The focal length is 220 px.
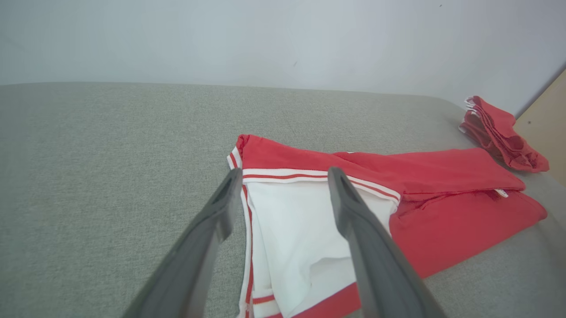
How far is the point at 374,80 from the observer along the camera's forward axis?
649mm

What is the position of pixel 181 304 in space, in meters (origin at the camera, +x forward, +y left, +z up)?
(0.055, 0.027, -0.036)

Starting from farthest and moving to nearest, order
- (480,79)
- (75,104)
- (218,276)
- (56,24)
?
1. (480,79)
2. (56,24)
3. (75,104)
4. (218,276)

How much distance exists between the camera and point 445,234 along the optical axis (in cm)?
23.8

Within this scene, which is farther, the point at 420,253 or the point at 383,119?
the point at 383,119

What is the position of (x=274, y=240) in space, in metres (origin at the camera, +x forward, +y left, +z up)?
(0.183, 0.007, -0.061)

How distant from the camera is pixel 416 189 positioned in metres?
0.248

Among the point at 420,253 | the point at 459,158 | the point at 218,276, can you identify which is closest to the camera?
the point at 218,276

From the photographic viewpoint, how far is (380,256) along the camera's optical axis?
6.7 cm

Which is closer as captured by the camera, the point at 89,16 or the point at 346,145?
the point at 346,145

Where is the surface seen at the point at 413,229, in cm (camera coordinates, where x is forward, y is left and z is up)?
(22.9, -14.1, -6.6)

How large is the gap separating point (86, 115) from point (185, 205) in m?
0.199

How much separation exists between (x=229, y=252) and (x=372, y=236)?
14.4cm

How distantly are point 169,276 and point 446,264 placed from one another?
26.9cm

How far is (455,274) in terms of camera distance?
0.715 ft

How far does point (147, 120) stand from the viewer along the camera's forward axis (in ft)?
0.898

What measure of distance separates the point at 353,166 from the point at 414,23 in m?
0.567

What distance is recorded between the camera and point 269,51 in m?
0.514

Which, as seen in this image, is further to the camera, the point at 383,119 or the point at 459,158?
the point at 383,119

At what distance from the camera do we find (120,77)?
18.30 inches

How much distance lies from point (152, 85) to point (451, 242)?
0.466 m

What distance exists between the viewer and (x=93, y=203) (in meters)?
0.189

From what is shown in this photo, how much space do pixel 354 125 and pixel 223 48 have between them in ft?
1.144
